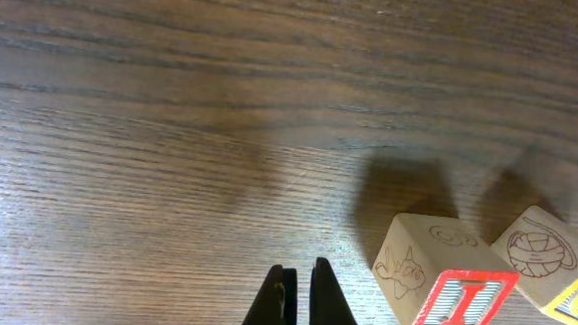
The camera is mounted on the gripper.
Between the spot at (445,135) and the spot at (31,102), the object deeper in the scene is the spot at (445,135).
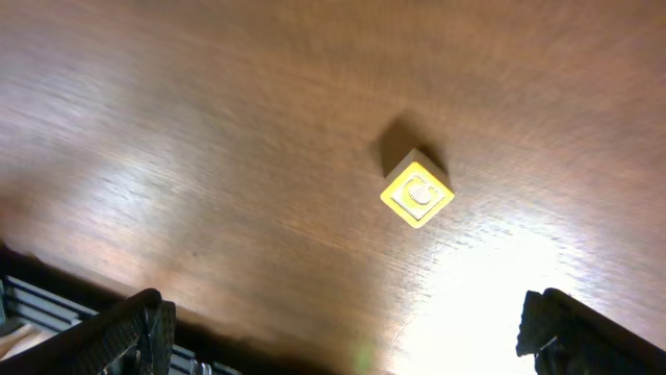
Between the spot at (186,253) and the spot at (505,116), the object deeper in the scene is the spot at (186,253).
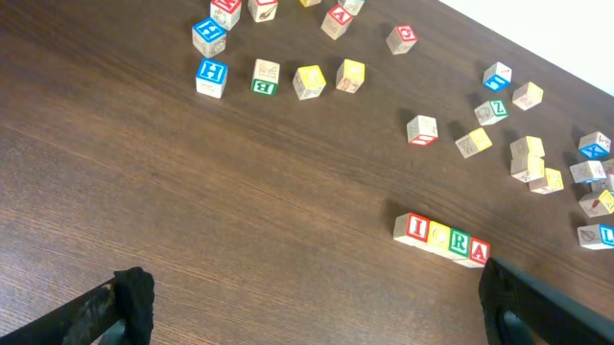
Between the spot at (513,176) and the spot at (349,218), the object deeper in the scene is the spot at (513,176).
